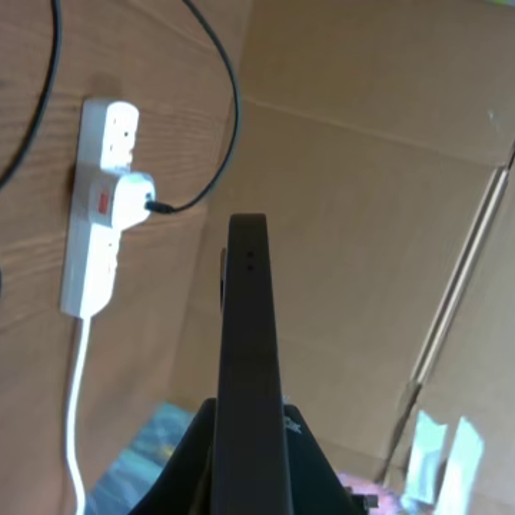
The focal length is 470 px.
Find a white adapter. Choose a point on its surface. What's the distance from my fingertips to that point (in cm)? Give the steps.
Where the fingertips would meet: at (253, 423), depth ≈ 9.5 cm
White adapter: at (110, 190), depth ≈ 38.8 cm
Forward = object depth − fingertip depth = 38.8 − 9.5 = 29.3 cm
Right of the fingertips ≈ -12.2 cm
Down from the fingertips ≈ -9.0 cm
Straight-line distance = √(forward² + right² + down²) = √(29.3² + (-12.2)² + (-9.0)²) = 33.0 cm
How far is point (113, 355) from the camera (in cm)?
60.7
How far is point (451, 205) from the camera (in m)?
0.72
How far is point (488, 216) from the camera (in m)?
0.71
